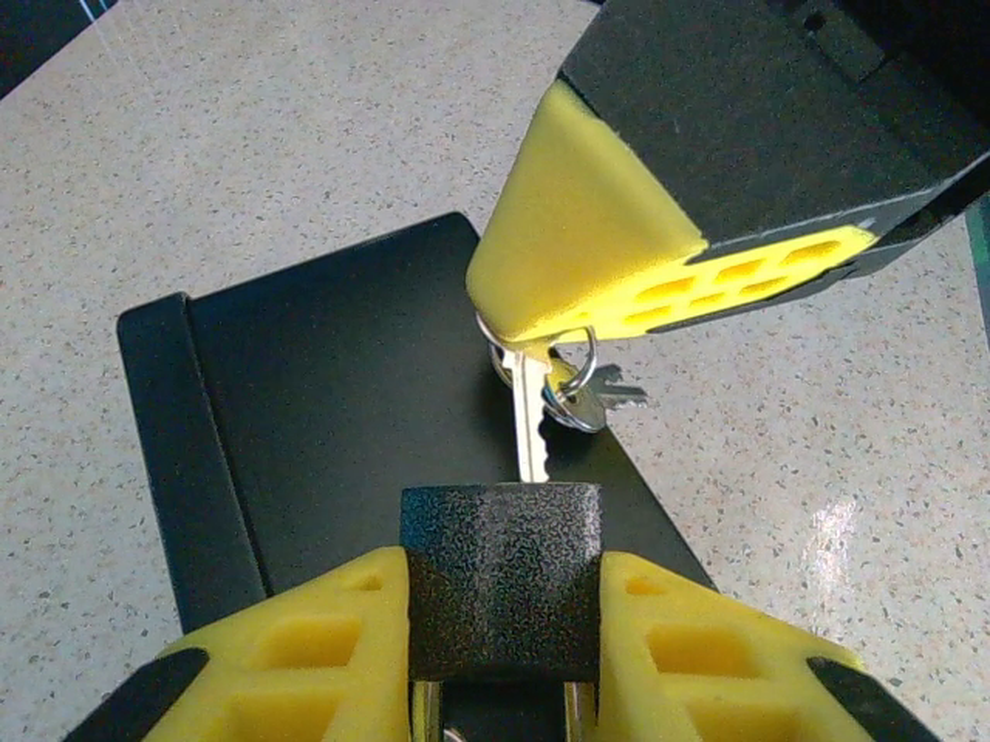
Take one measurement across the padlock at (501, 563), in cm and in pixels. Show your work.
True size: about 2.6 cm
Edge pixels: (501, 484), (501, 679)
Size in the image = 679 - 484 = 195 px
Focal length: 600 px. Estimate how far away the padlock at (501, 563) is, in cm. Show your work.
Depth = focal length * true size / size in the image = 600 * 2.6 / 195 = 8.0 cm
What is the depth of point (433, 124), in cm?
44.7
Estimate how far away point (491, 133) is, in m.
0.442
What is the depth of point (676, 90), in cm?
8.6
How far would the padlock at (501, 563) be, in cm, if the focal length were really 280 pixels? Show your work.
Depth = focal length * true size / size in the image = 280 * 2.6 / 195 = 3.7 cm
